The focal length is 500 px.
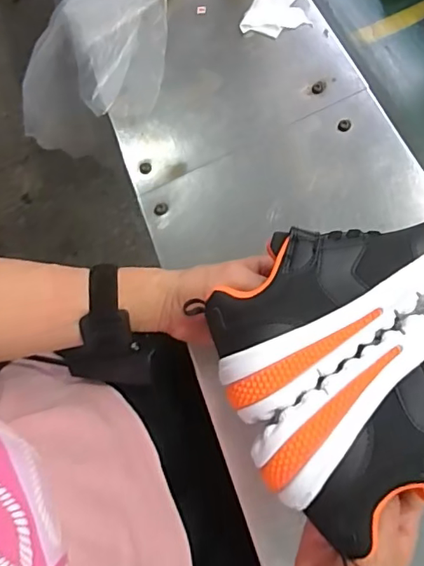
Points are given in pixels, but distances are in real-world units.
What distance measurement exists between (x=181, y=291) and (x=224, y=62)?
288mm

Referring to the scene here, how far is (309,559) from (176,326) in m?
0.187

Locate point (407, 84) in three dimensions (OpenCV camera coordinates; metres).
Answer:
(0.222, -0.225, 0.505)

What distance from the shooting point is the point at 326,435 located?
1.068 feet

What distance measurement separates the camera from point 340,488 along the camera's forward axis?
32.6cm

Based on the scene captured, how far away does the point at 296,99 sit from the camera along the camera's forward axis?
506mm

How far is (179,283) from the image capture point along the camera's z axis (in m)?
0.418

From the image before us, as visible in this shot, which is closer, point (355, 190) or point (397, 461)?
point (397, 461)

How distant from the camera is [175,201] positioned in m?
0.520

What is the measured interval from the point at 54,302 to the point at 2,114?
1371 millimetres

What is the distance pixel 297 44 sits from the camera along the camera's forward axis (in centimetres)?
52.2

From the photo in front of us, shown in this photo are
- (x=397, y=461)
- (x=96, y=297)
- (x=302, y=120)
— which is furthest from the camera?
(x=302, y=120)

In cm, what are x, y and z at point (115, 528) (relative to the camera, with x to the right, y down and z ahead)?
(-5.7, 15.3, 40.4)

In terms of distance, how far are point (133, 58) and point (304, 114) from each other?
224 millimetres

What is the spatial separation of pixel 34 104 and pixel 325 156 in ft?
1.572

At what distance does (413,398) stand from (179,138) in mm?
351

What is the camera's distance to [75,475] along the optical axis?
0.410 m

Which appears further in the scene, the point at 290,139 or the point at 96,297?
the point at 290,139

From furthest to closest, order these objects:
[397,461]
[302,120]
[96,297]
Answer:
[302,120] → [96,297] → [397,461]

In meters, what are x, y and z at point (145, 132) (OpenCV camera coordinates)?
(-0.072, -0.170, 0.549)

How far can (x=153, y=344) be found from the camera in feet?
1.508

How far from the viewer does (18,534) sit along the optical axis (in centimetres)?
30.9
